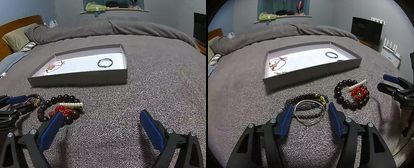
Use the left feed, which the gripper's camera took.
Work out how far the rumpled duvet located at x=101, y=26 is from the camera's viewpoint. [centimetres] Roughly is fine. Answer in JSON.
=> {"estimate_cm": 69}
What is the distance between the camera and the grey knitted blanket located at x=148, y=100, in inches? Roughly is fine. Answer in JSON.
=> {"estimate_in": 6}
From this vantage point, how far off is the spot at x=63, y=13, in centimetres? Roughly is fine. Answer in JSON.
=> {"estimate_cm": 181}
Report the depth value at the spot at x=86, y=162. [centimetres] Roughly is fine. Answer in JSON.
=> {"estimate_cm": 9}
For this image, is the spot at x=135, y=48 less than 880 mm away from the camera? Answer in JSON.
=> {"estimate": true}
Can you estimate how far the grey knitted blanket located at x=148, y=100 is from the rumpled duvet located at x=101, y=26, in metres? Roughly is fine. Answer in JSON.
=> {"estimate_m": 0.74}
